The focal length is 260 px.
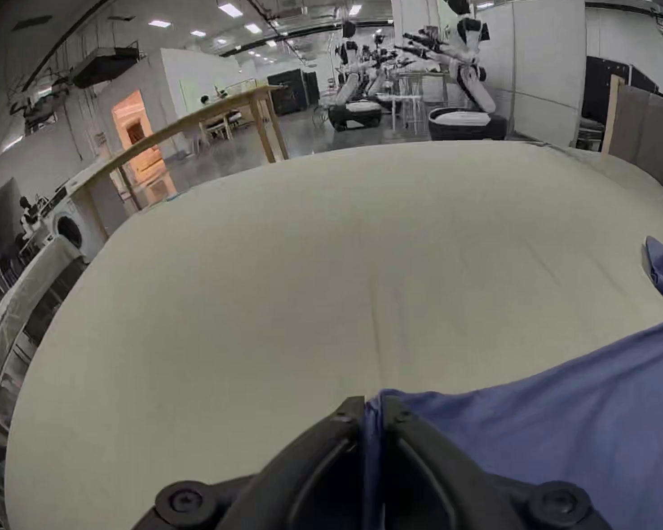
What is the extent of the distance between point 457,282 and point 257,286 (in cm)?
22.6

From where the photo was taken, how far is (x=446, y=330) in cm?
19.6

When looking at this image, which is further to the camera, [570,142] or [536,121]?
[536,121]

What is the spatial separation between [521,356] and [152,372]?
0.371 metres

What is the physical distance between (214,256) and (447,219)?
0.351m

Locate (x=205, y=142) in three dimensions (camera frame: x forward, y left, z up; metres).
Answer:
(5.423, 3.153, 3.020)

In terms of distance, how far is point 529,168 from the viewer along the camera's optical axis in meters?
0.451

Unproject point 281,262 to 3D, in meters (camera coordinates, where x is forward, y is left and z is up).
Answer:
(0.325, 0.064, 0.004)

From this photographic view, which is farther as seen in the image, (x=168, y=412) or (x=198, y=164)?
(x=198, y=164)

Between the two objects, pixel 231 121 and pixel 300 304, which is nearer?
pixel 300 304

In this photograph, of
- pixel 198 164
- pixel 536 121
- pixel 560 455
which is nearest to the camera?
pixel 560 455

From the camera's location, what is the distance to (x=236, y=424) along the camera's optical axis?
17.1 centimetres

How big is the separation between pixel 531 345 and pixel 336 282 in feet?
0.663

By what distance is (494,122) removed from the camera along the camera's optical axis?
166.4cm

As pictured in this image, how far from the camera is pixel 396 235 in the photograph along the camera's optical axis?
31.9cm

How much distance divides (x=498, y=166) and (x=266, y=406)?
619 millimetres

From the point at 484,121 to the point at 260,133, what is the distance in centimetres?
175.5

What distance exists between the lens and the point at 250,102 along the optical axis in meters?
1.241

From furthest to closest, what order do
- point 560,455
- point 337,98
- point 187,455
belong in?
point 337,98
point 187,455
point 560,455

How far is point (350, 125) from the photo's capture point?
10.029 feet

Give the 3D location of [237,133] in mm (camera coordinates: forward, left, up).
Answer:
(5752, 2458, 3327)

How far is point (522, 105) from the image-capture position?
196.6 cm

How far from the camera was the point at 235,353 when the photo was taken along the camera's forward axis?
0.228m
